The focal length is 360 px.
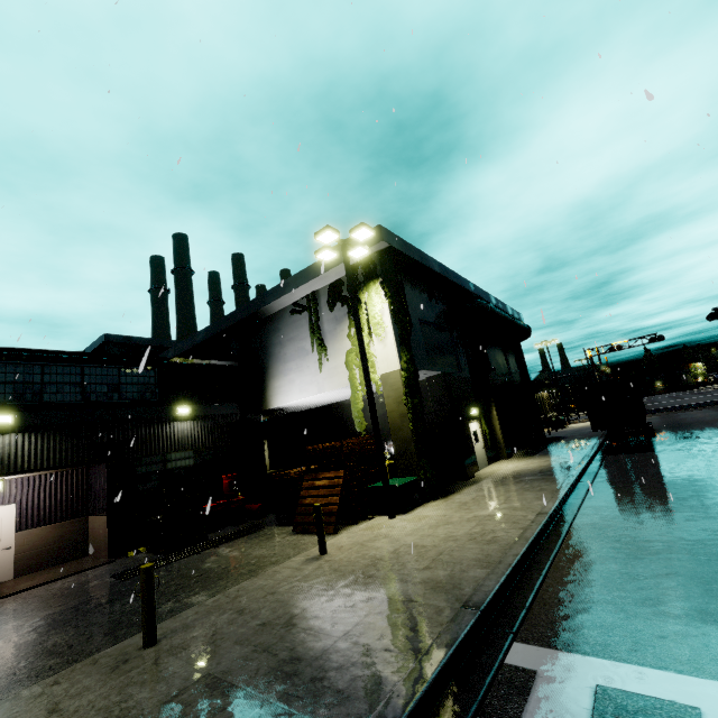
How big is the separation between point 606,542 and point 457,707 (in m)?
5.50

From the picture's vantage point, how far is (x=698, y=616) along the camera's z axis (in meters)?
4.61

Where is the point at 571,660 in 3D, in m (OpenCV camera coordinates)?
(2.50, 3.54, 4.22)

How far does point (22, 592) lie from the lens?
10766mm

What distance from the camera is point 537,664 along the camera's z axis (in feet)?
13.9

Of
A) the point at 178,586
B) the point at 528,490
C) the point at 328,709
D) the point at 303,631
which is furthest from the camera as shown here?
the point at 528,490

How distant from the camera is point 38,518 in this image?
13320 mm

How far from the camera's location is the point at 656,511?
8.74 meters

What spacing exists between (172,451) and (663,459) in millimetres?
20610

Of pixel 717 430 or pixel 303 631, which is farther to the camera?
pixel 717 430

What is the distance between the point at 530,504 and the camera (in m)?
10.3

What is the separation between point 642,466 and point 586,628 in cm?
1234

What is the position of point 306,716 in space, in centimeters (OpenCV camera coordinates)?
(-54, 367, 369)

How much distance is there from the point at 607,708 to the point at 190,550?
11.9 m

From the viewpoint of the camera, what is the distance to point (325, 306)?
1708 cm

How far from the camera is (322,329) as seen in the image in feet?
56.1

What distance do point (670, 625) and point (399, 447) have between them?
30.6ft

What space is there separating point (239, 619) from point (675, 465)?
15.5 metres

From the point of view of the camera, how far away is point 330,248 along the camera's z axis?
1370 centimetres

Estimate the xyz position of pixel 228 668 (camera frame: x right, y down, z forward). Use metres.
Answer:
(-1.74, 4.12, 4.79)

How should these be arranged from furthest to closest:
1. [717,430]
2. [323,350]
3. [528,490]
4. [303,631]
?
[717,430] > [323,350] > [528,490] > [303,631]

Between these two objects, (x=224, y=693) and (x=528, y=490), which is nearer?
(x=224, y=693)

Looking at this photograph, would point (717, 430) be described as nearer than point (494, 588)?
No
